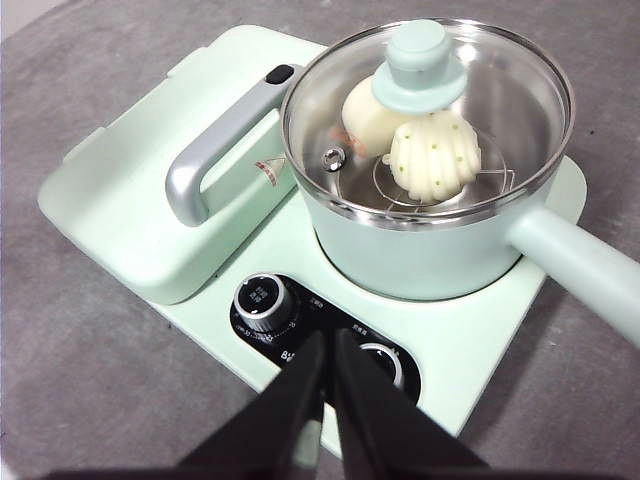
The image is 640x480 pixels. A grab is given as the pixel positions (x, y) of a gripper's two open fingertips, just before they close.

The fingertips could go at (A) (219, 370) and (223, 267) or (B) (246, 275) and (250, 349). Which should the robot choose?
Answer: B

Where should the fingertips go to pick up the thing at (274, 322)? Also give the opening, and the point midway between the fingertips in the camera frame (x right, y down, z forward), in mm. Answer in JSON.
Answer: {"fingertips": [[245, 260], [291, 359]], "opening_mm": 81, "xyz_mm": [-40, 44, 293]}

